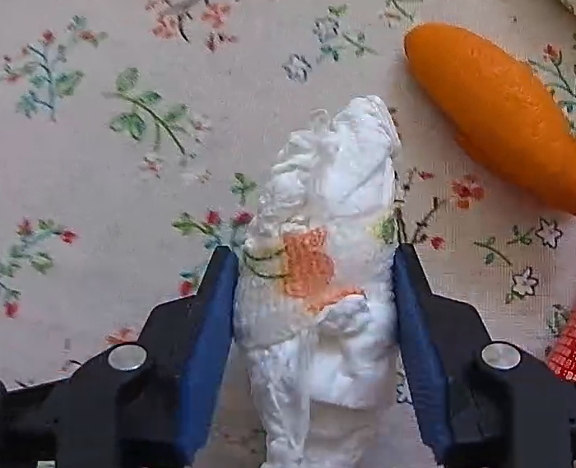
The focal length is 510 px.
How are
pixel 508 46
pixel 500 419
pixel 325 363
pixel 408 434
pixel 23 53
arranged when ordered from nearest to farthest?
1. pixel 500 419
2. pixel 325 363
3. pixel 408 434
4. pixel 508 46
5. pixel 23 53

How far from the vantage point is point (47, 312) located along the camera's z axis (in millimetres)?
157

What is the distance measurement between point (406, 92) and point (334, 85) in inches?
0.96

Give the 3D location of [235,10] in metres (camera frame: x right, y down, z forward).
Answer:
(-0.020, -0.081, 0.173)

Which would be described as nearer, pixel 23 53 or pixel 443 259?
pixel 443 259

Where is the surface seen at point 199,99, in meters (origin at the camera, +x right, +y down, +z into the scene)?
(-0.031, -0.045, 0.168)

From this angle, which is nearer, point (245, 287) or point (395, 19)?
point (245, 287)

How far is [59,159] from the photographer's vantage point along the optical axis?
169mm

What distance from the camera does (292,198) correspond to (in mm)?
115

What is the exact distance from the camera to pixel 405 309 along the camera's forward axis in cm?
10.2

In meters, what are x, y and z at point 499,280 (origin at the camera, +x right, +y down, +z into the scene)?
(0.063, 0.016, 0.144)

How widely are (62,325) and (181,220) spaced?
0.05 metres

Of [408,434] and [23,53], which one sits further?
[23,53]

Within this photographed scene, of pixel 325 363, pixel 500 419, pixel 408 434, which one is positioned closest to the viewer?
pixel 500 419

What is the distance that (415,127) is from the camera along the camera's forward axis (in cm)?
15.7

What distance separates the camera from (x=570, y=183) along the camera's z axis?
0.12 meters

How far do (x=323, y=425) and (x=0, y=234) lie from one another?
0.13 metres

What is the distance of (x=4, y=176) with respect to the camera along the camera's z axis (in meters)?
0.17

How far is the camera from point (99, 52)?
177 mm

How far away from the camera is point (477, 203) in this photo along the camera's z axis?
150 mm

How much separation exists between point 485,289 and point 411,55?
0.255ft

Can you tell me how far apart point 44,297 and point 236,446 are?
0.08m

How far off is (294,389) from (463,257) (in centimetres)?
7.1
